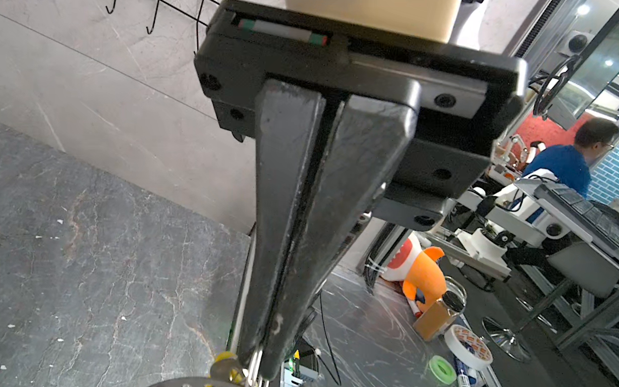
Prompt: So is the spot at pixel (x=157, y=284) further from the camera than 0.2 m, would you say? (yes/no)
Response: yes

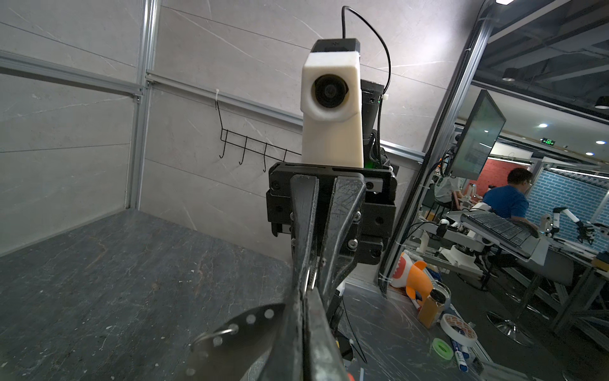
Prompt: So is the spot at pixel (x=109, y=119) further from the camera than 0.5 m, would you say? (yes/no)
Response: yes

